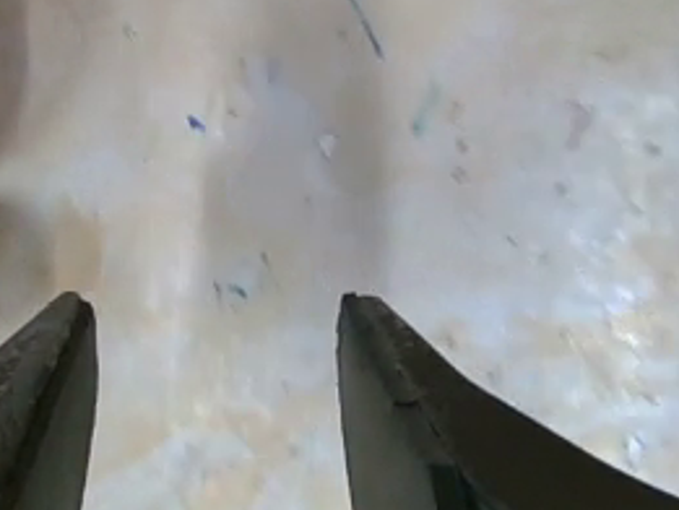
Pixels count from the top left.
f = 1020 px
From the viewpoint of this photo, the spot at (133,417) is 21.2 cm away.
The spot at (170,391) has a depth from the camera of 21.1 cm.
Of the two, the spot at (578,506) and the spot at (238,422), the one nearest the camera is the spot at (578,506).
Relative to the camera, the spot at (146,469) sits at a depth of 21.5 cm.
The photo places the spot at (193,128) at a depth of 19.8 cm.
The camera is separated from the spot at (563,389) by 20.6 cm.
